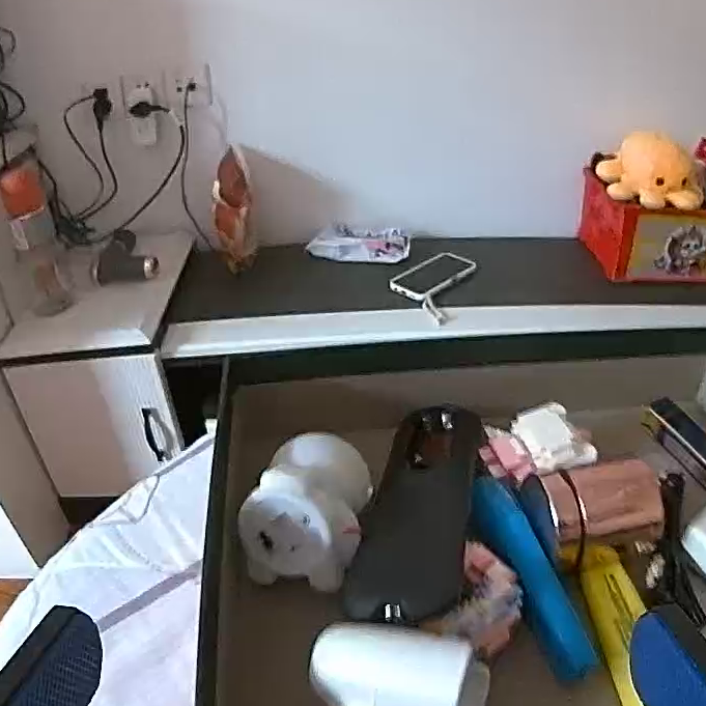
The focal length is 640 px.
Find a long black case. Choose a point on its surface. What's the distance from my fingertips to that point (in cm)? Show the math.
Where the fingertips would meet: at (358, 594), depth ≈ 13.1 cm
Long black case: at (412, 518), depth ≈ 25.8 cm
Forward = object depth − fingertip depth = 25.8 − 13.1 = 12.7 cm
Right of the fingertips ≈ 2.1 cm
Down from the fingertips ≈ 0.2 cm
Distance = √(forward² + right² + down²) = √(12.7² + 2.1² + 0.2²) = 12.9 cm
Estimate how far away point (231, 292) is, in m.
1.10
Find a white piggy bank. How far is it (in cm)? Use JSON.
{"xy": [297, 512], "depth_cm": 24.4}
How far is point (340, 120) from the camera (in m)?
1.09
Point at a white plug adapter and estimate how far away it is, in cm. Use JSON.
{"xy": [397, 703], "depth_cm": 18.7}
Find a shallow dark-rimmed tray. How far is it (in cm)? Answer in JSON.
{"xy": [209, 574], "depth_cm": 21.8}
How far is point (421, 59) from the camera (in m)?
1.02
